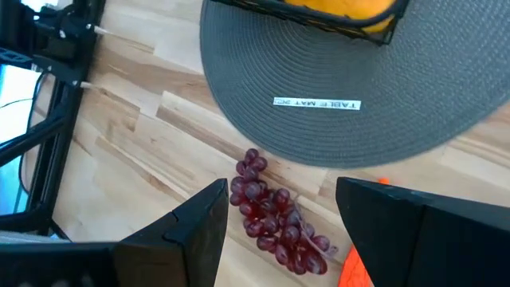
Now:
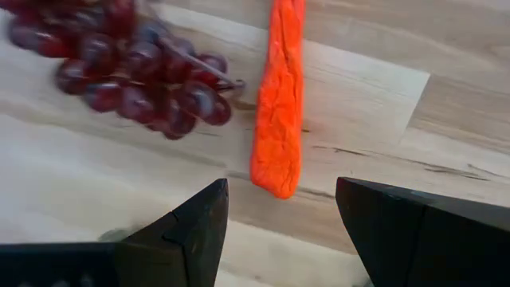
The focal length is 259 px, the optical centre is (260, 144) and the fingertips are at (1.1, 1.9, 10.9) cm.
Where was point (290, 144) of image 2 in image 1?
out of view
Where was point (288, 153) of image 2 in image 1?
out of view
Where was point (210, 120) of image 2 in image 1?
[315, 273]
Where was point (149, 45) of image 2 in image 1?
[294, 228]
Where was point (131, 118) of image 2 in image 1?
[277, 259]
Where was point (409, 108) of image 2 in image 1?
out of view
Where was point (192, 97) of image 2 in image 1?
[309, 262]
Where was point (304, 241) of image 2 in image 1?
out of view
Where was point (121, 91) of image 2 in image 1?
[276, 245]
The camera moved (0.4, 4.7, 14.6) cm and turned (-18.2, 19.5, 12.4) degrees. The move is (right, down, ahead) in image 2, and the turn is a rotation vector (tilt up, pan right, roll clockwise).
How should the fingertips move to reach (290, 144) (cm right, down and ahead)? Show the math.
Same point in image 1: out of view, so can't triangulate
Estimated depth ≈ 14.1 cm
Right of the camera = (x - centre x) · depth / focal length = (290 - 260) · 14.1 / 259 = 1.6 cm
Down from the camera = (y - centre y) · depth / focal length = (144 - 144) · 14.1 / 259 = 0.0 cm
From the fingertips = (right, down, depth) - fingertips = (1.6, 0.0, 14.1) - (1.1, 1.9, 10.9) = (0.5, -1.9, 3.2) cm
Between the fingers? no
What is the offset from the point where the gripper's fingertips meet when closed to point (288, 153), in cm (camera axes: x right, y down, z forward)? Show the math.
Same point in image 1: out of view, so can't triangulate
Estimated depth ≈ 14.3 cm
Right of the camera = (x - centre x) · depth / focal length = (288 - 260) · 14.3 / 259 = 1.5 cm
Down from the camera = (y - centre y) · depth / focal length = (153 - 144) · 14.3 / 259 = 0.5 cm
From the fingertips = (right, down, depth) - fingertips = (1.5, 0.5, 14.3) - (1.1, 1.9, 10.9) = (0.4, -1.4, 3.4) cm
Between the fingers? no
